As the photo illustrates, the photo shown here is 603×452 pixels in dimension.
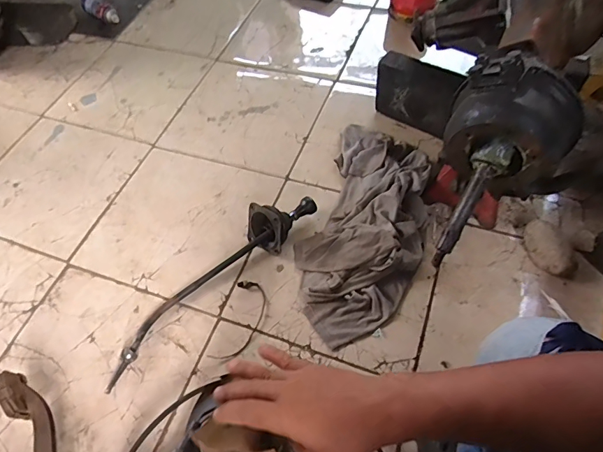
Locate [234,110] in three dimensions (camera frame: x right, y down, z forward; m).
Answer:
(-0.195, -0.330, 1.222)

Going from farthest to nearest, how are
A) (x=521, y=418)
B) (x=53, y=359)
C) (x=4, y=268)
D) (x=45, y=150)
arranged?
(x=45, y=150) → (x=4, y=268) → (x=53, y=359) → (x=521, y=418)

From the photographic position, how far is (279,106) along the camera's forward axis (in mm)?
1206

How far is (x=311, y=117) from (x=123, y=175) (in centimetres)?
53.2

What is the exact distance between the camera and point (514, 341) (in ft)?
1.402

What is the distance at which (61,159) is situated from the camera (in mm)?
1122

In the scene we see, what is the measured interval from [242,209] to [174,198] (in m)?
0.181

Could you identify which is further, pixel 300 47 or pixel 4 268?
pixel 300 47

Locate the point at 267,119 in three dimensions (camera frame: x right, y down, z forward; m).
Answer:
(-0.095, -0.295, 1.186)

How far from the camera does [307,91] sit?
125.3 centimetres

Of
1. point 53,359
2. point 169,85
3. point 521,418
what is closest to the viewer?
point 521,418

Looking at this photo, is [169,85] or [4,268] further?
[169,85]

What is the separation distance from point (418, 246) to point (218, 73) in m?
0.811

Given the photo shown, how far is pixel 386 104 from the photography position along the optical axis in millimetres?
1151

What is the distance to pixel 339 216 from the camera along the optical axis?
3.261ft

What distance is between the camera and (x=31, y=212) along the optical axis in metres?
1.020

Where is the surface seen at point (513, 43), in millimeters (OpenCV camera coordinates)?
(347, -299, 737)

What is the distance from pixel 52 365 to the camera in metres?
0.823

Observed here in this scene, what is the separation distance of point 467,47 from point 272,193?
54.3 centimetres

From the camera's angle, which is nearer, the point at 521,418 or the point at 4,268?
the point at 521,418

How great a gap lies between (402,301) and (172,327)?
1.583 feet

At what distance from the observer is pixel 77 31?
4.608 feet

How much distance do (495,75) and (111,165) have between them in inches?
36.22
